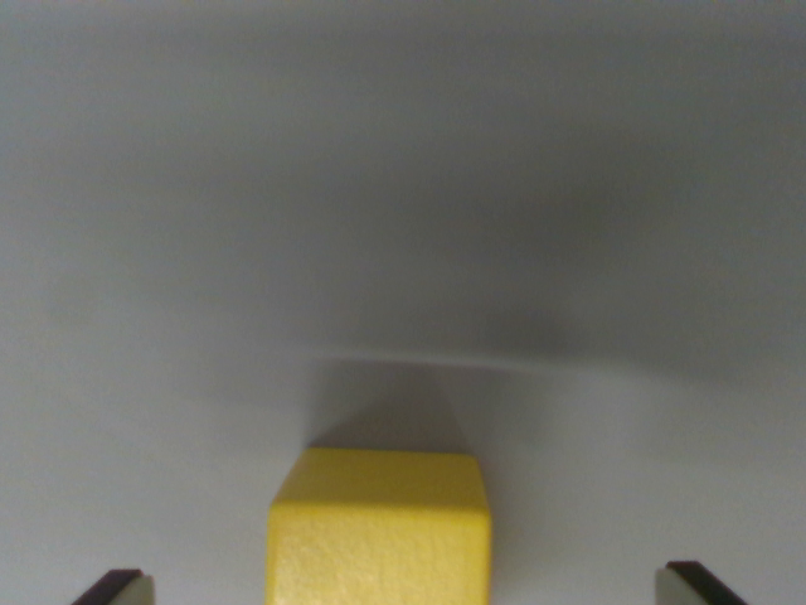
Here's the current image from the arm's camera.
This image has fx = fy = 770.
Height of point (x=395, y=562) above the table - 42 mm
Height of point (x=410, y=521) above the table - 42 mm
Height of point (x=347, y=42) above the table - 0 mm
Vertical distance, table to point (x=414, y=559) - 42 mm
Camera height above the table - 185 mm
